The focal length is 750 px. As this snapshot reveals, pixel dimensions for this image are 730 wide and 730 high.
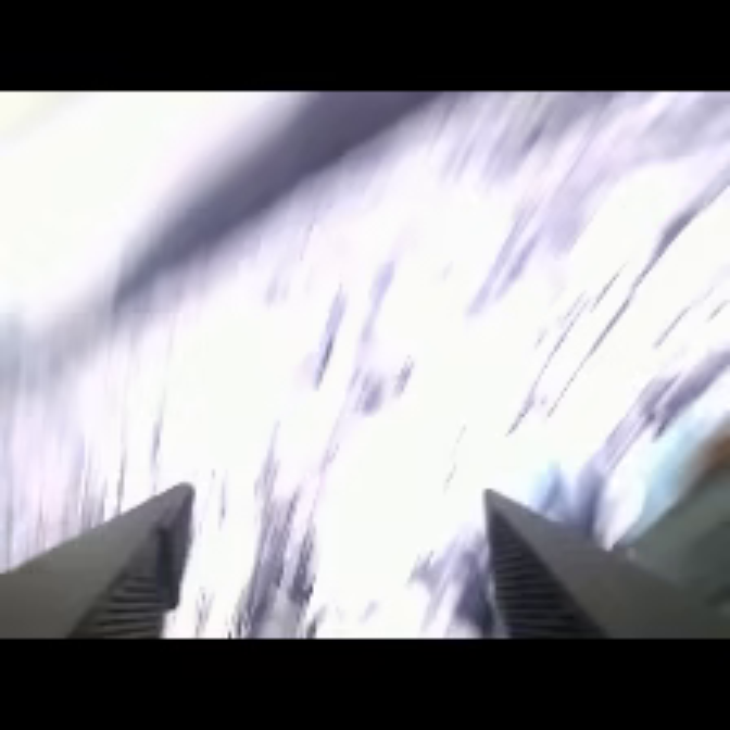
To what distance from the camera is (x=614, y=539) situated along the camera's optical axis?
47.9 cm

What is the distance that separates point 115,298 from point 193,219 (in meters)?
0.10

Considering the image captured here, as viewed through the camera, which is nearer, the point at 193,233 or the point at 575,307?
the point at 575,307

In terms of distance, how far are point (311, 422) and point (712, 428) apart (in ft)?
0.92

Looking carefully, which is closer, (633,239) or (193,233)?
(633,239)

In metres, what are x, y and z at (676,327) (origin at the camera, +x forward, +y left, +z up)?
(0.503, -0.239, 0.052)

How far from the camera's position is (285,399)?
0.61 metres

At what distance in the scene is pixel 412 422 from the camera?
1.824ft

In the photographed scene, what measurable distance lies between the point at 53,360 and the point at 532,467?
45.9cm

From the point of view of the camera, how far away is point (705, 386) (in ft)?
1.59

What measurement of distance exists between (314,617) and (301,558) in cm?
4.4

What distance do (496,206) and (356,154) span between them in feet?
0.46

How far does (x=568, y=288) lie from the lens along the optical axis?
21.23 inches

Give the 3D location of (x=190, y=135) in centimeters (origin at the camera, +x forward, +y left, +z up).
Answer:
(73.5, 12.6, 26.4)

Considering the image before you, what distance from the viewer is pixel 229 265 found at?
0.67 meters

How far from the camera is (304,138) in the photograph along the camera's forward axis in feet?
2.23

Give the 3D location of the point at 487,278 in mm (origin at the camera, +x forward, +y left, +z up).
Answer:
(567, -127, 95)

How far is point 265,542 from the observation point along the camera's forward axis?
0.58 meters

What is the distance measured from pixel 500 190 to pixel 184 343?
0.29 m

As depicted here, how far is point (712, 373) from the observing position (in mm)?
486
